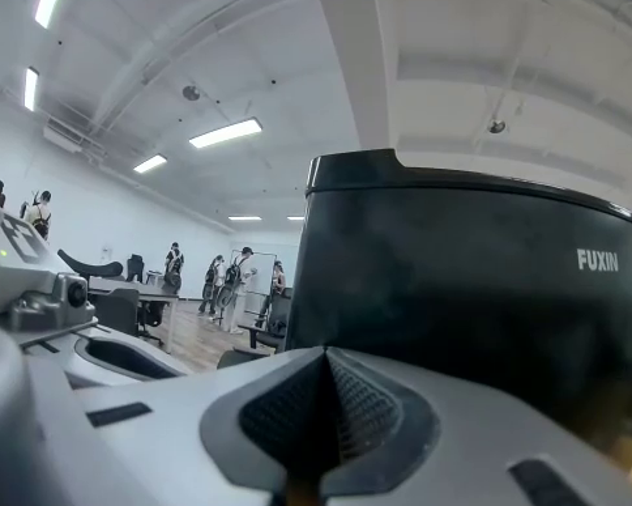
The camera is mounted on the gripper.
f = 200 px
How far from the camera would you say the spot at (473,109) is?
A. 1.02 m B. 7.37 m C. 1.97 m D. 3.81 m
C
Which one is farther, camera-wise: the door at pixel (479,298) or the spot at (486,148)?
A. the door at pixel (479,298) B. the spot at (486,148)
B
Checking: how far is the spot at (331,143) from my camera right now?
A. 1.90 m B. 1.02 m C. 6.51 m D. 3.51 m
D
